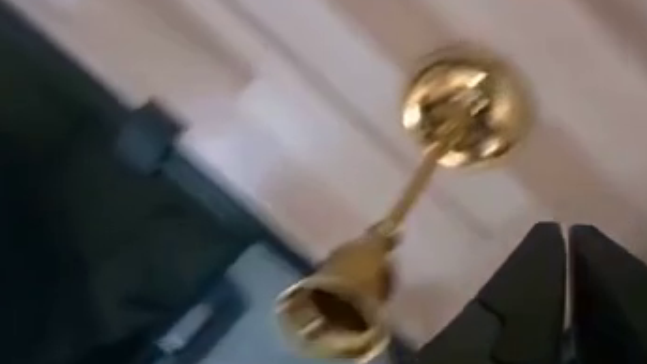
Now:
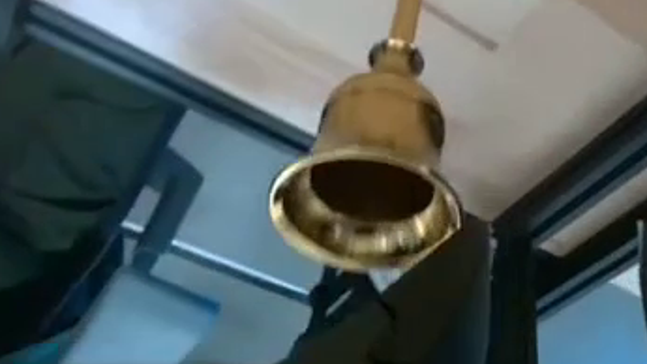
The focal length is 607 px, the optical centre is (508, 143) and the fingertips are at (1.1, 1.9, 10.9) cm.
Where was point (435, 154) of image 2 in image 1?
[377, 305]
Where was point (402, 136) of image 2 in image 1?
[362, 287]
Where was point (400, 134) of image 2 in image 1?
[361, 285]
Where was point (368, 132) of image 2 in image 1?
[346, 278]
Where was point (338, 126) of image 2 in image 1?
[332, 270]
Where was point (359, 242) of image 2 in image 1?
[326, 343]
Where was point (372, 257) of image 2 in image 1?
[330, 350]
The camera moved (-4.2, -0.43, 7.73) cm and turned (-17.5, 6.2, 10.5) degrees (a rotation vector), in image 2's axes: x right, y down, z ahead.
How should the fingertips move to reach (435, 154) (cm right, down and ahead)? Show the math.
Same point in image 1: (377, 305)
Lens distortion: small
Without the rotation = (377, 305) rotated by (17.5, -6.2, -10.5) degrees = (328, 145)
Parallax in x = 328 − 435 = -107 px
Pixels from centre = 328 − 508 = -180 px
Depth = (focal length × move right − pixels from centre × move ahead) ÷ parallax = (607 × (-4.2) − (-180) × 7.73) ÷ (-107) = (-2549.4 − (-1391.4)) ÷ (-107) = -1158 ÷ (-107) = 10.8 cm
Right of the camera = (x − centre x) × depth ÷ focal length = (435 − 508) × 10.8 ÷ 607 = -1.3 cm
Down from the camera = (y − centre y) × depth ÷ focal length = (154 − 143) × 10.8 ÷ 607 = 0.2 cm
Offset = (right, down, depth) − fingertips = (-1.3, 0.2, 10.8) − (1.1, 1.9, 10.9) = (-2.4, -1.7, -0.1) cm
Between the fingers? maybe
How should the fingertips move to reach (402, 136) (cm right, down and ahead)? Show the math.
Same point in image 1: (362, 287)
Lens distortion: small
Without the rotation = (362, 287) rotated by (17.5, -6.2, -10.5) degrees = (308, 131)
Parallax in x = 308 − 402 = -94 px
Pixels from centre = 308 − 508 = -200 px
Depth = (focal length × move right − pixels from centre × move ahead) ÷ parallax = (607 × (-4.2) − (-200) × 7.73) ÷ (-94) = (-2549.4 − (-1546)) ÷ (-94) = -1003.4 ÷ (-94) = 10.7 cm
Right of the camera = (x − centre x) × depth ÷ focal length = (402 − 508) × 10.7 ÷ 607 = -1.9 cm
Down from the camera = (y − centre y) × depth ÷ focal length = (136 − 143) × 10.7 ÷ 607 = -0.1 cm
Offset = (right, down, depth) − fingertips = (-1.9, -0.1, 10.7) − (1.1, 1.9, 10.9) = (-3.0, -2.0, -0.2) cm
Between the fingers? no
